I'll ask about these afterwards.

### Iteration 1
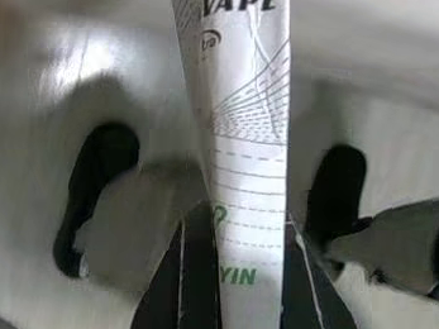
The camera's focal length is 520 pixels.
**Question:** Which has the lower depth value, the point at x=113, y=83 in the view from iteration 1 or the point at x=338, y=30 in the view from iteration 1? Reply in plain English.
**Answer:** The point at x=338, y=30 in the view from iteration 1, it seems.


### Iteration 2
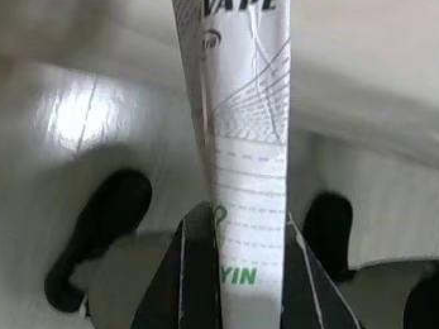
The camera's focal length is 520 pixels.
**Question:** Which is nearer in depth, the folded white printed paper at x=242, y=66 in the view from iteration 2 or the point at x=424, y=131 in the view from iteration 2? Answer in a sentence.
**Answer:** The closer one is the folded white printed paper at x=242, y=66 in the view from iteration 2.


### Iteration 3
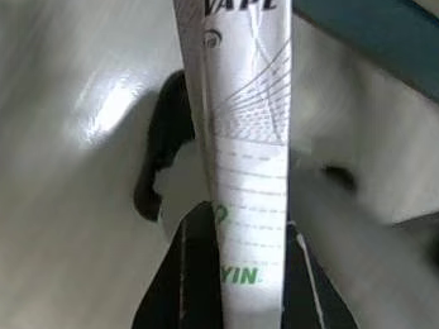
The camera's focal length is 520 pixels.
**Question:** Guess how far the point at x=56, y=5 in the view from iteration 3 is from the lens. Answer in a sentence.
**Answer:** The point at x=56, y=5 in the view from iteration 3 sits about 568 mm away.

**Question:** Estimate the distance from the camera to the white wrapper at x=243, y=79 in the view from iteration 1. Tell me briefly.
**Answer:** Approximately 69 mm.

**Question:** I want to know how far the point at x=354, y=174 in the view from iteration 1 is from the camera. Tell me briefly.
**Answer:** 688 mm or so.

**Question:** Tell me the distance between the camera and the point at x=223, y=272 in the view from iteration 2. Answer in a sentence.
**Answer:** Its depth is about 72 mm.

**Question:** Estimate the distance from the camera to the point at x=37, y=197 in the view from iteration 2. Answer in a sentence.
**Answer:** It's roughly 600 mm from the lens.

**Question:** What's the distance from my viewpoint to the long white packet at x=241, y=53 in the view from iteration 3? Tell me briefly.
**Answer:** 67 mm.

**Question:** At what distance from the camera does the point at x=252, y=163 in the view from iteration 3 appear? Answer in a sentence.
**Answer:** I'd estimate 68 mm.

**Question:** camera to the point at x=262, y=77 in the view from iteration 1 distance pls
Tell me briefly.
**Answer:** Looks like 68 mm.

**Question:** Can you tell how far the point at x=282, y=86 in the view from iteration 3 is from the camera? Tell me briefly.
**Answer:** About 68 mm.

